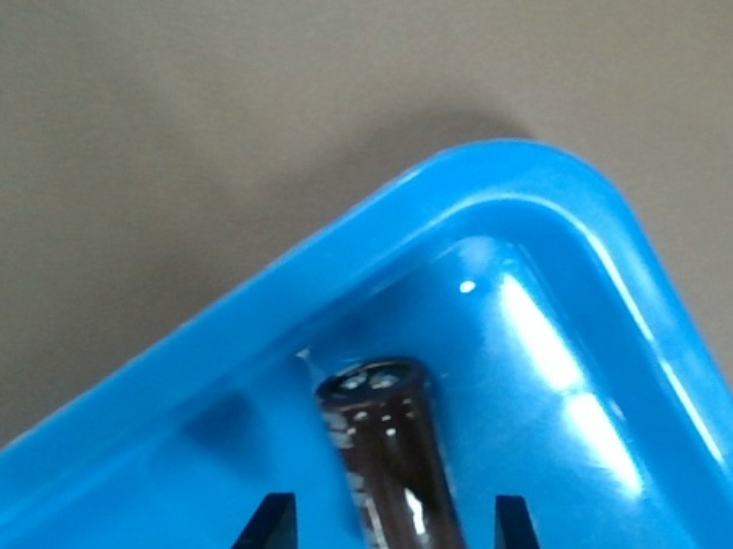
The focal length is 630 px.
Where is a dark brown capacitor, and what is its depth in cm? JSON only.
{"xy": [397, 483], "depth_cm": 15.2}
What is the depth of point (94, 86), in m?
0.152
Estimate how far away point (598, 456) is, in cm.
19.0
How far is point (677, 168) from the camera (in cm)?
17.4
